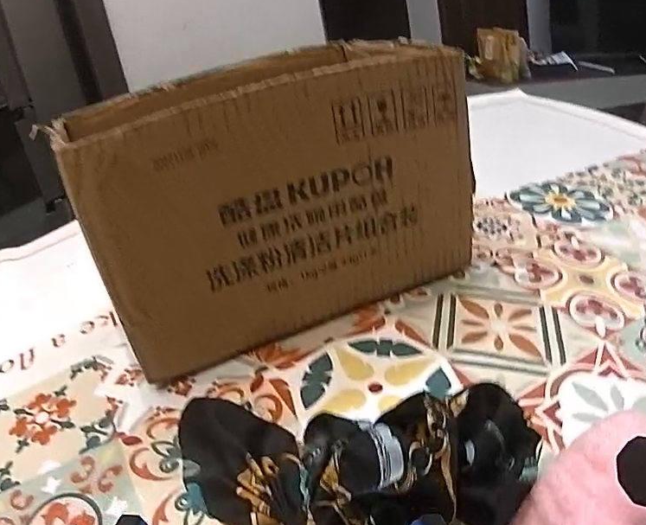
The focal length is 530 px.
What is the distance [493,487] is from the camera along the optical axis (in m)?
0.170

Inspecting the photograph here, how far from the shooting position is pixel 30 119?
1397mm

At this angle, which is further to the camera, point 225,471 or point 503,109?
point 503,109

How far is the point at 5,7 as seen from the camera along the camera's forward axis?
1218 millimetres

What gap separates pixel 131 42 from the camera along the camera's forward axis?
1252 mm

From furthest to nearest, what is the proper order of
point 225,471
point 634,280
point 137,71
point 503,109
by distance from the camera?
1. point 137,71
2. point 503,109
3. point 634,280
4. point 225,471

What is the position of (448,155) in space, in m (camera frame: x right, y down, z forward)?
(0.076, -0.068, 0.316)

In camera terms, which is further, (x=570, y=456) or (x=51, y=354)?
(x=51, y=354)

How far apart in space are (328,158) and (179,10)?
123.1 centimetres

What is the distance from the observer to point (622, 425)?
0.174 metres

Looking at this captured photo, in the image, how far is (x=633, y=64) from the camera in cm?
297.7

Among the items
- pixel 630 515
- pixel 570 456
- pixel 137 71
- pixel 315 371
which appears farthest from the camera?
pixel 137 71

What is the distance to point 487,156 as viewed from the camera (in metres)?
0.566

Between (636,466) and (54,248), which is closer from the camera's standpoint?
(636,466)

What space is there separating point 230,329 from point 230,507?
112 mm

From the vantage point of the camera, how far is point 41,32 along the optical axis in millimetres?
1276

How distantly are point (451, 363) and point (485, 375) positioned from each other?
0.069 feet

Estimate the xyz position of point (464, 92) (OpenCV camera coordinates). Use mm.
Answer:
(85, -106, 304)

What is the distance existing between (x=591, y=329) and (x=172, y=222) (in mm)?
251

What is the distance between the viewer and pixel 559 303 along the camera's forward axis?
32.4cm

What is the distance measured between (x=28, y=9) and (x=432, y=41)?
6.715 feet

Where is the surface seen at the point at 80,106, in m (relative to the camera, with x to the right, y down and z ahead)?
(-0.680, -0.488, 1.400)

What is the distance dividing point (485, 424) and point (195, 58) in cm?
138.0
